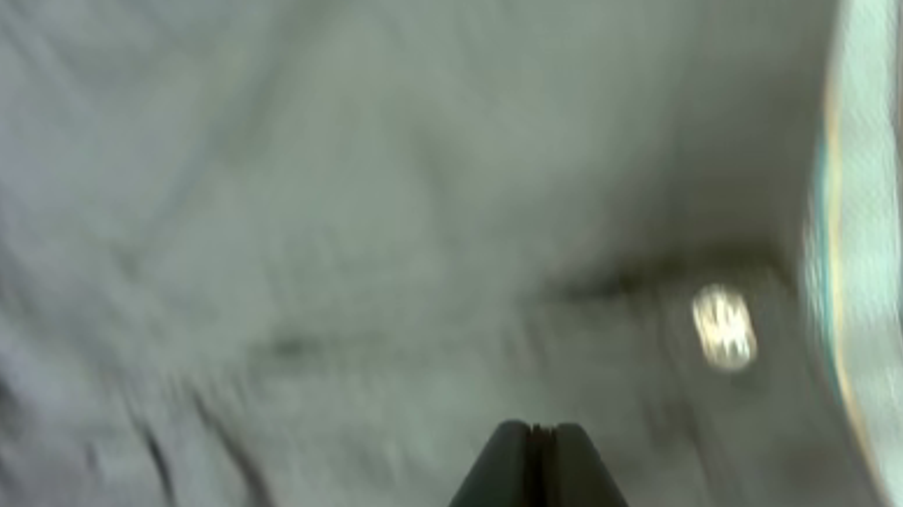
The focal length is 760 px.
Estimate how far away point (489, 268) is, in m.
0.236
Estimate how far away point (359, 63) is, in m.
0.235
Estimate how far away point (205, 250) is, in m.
0.256
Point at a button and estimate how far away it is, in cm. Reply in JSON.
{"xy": [724, 324], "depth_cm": 22.3}
